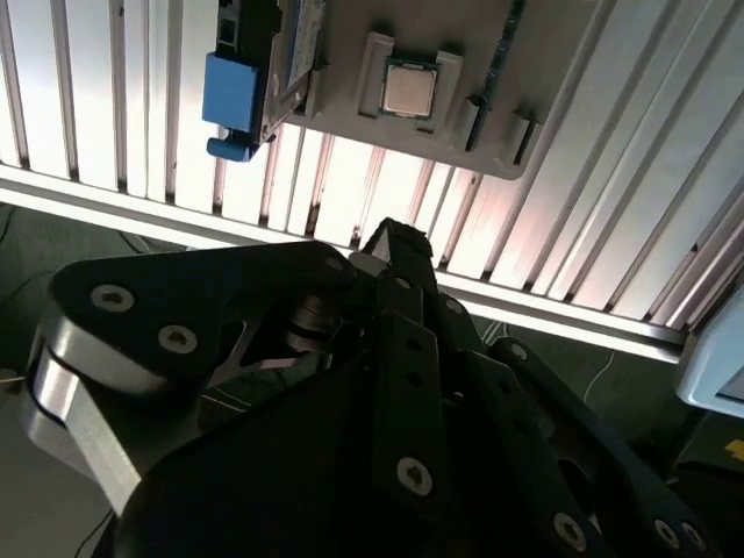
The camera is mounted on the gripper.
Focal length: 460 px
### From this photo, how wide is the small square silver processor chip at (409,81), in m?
My estimate is 0.033 m.

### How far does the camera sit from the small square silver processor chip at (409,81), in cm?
Depth: 31.1 cm.

